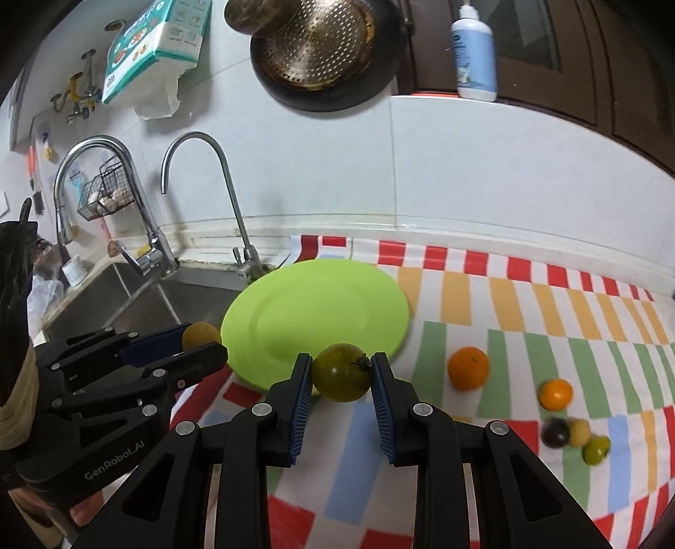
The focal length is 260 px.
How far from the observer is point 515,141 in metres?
0.25

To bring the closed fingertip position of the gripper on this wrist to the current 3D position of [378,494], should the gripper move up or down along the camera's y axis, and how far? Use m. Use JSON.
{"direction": "down", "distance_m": 0.115}

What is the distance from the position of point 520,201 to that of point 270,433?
0.41 m

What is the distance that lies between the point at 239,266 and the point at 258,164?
183 millimetres

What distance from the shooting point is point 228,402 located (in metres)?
0.23

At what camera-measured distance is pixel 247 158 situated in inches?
15.51

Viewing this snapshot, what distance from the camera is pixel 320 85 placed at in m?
0.26

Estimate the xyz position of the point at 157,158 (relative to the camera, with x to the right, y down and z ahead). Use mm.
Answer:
(-432, -309, 438)

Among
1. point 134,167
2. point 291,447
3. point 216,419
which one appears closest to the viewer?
point 291,447

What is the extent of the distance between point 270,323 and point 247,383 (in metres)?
0.08

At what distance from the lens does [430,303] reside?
31.2cm

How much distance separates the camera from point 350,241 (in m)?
0.41

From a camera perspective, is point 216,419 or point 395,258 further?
point 395,258

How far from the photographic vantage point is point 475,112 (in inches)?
9.83

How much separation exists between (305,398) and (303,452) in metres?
0.13

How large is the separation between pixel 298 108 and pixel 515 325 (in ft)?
1.36

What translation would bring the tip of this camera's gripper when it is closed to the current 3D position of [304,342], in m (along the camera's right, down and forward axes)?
(-0.042, 0.020, 0.150)

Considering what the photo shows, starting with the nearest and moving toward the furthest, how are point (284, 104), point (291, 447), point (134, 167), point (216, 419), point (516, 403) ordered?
point (291, 447), point (516, 403), point (216, 419), point (284, 104), point (134, 167)

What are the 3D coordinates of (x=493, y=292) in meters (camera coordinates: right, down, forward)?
(0.206, 0.003, 0.310)

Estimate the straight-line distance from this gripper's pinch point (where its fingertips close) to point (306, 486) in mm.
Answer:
123

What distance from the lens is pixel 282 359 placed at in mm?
261

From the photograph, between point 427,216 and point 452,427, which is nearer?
point 452,427

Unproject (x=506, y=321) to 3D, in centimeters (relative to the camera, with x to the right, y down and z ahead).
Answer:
(20.0, 3.7, 26.8)

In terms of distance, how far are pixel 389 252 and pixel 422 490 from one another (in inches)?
14.56

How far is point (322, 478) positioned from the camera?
0.539 feet

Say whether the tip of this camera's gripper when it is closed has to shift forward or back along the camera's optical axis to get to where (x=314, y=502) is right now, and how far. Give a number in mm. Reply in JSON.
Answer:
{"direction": "forward", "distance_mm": 19}

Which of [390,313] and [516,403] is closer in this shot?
[516,403]
